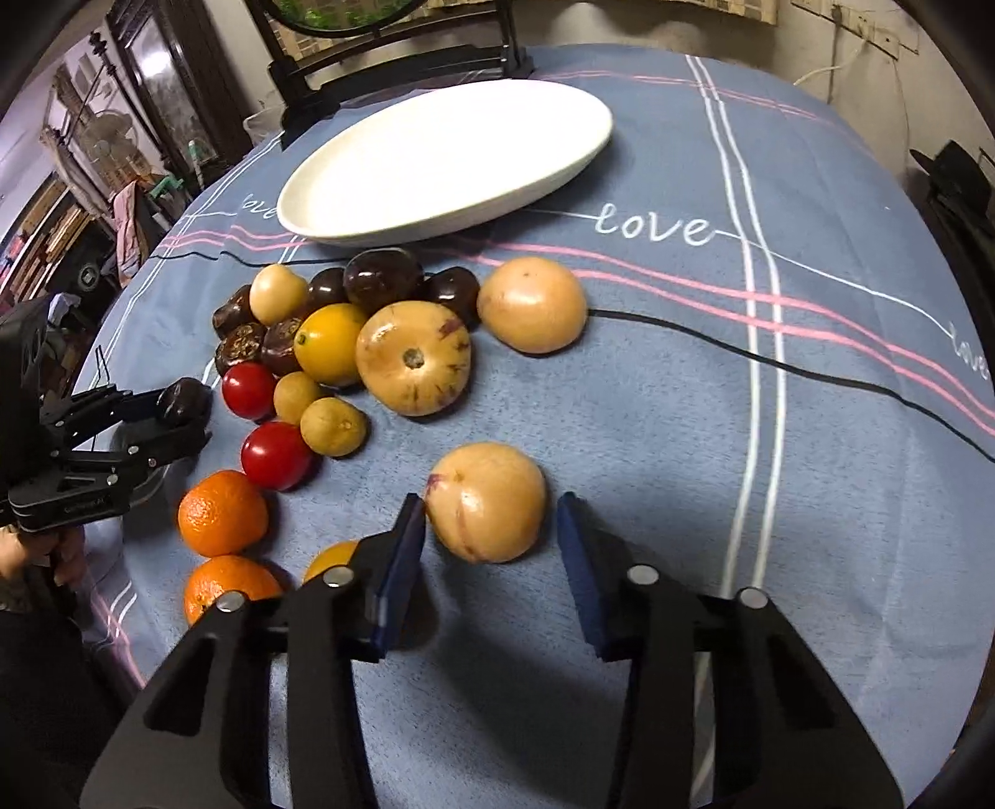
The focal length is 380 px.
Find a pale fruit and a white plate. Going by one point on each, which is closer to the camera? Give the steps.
Pale fruit: at (485, 493), depth ~ 10.9 cm
White plate: at (451, 158), depth ~ 25.0 cm
Depths: 10.9 < 25.0
Closer to the camera: pale fruit
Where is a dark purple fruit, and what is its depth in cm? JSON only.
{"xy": [381, 276], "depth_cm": 14.6}
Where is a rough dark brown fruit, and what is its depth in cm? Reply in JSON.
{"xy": [243, 346], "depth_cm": 18.6}
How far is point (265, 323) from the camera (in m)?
0.196
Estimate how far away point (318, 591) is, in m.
0.068
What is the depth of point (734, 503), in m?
0.115
